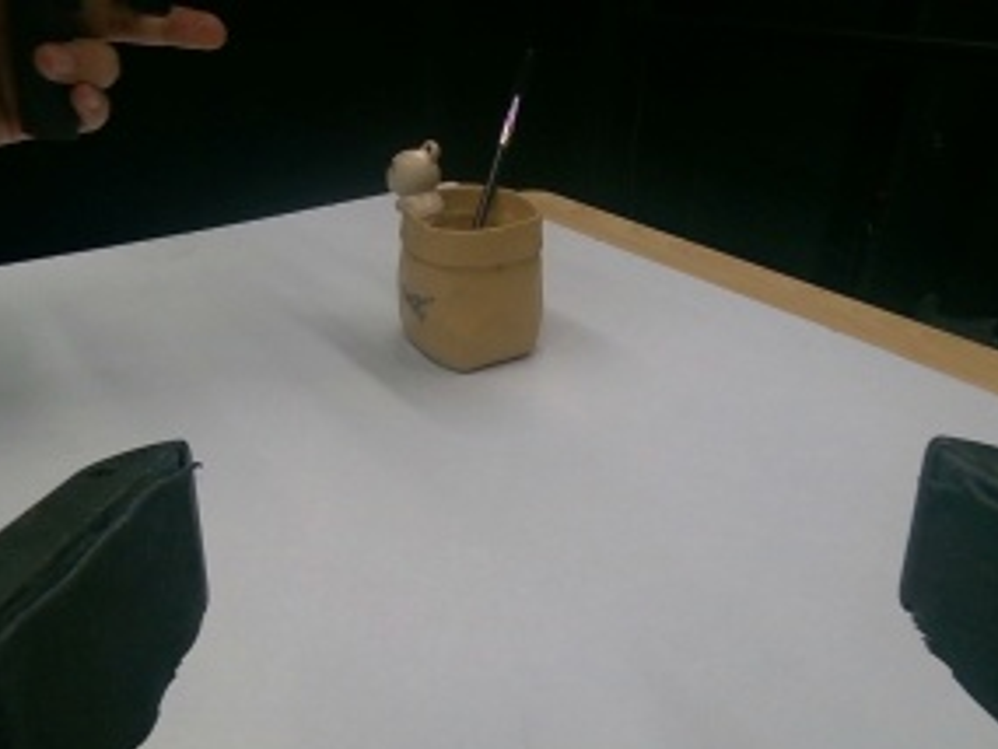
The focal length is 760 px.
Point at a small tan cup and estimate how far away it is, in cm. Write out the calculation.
Location: (470, 271)
Endpoints: (400, 278), (541, 278)
Size in the image = 541 - 400 = 141 px
Real size: about 7.2 cm
Depth = focal length * real size / size in the image = 760 * 7.2 / 141 = 38.8 cm
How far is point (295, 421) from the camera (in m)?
0.360
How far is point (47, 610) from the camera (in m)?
0.063
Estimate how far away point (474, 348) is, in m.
0.392
